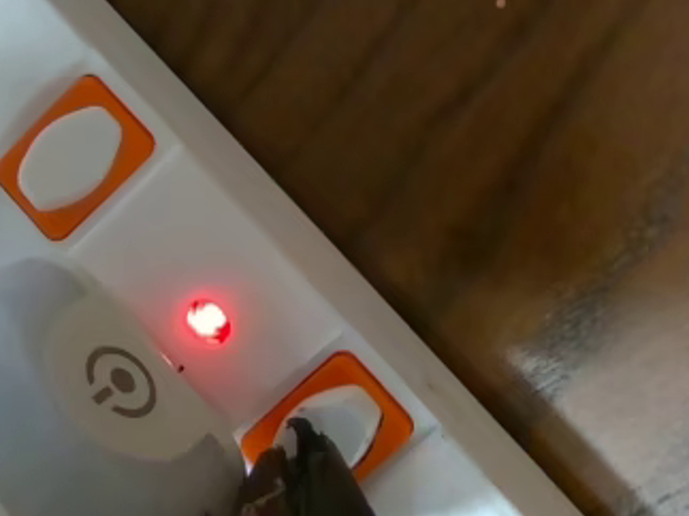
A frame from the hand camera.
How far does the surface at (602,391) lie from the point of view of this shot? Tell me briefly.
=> Seen from the camera, the surface at (602,391) lies at a depth of 4.4 inches.
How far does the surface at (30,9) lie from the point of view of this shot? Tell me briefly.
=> Seen from the camera, the surface at (30,9) lies at a depth of 3.8 inches.
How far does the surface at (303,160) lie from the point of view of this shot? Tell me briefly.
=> Seen from the camera, the surface at (303,160) lies at a depth of 4.5 inches.
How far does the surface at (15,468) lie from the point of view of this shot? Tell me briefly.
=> Seen from the camera, the surface at (15,468) lies at a depth of 2.7 inches.
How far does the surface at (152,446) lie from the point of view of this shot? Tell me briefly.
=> Seen from the camera, the surface at (152,446) lies at a depth of 3.0 inches.
